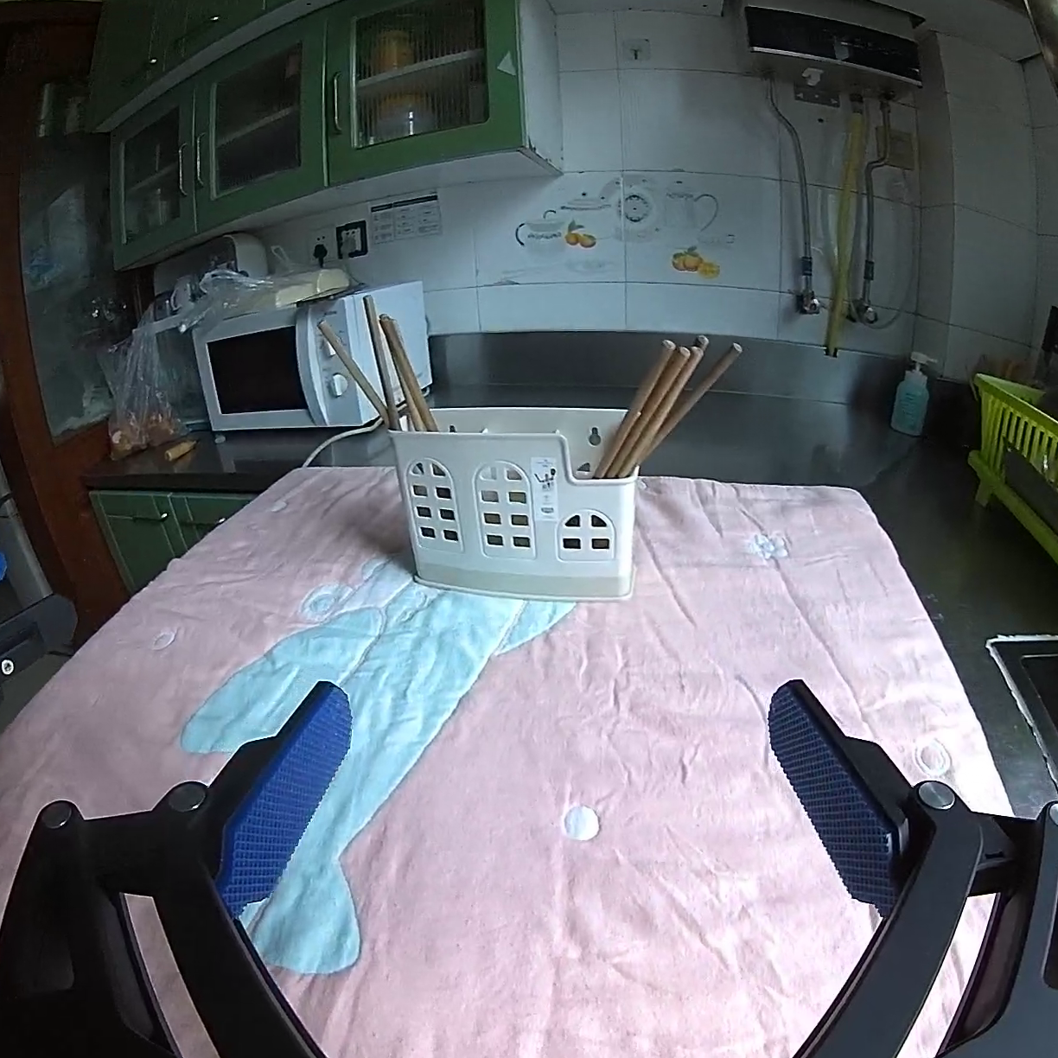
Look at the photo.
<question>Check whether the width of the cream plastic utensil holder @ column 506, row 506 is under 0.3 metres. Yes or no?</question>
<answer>yes</answer>
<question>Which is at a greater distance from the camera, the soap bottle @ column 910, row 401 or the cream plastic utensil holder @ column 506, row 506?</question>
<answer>The soap bottle lies farther out.</answer>
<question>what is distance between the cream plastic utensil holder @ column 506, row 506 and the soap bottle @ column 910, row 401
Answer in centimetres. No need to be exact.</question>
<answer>Estimated: 88 centimetres.</answer>
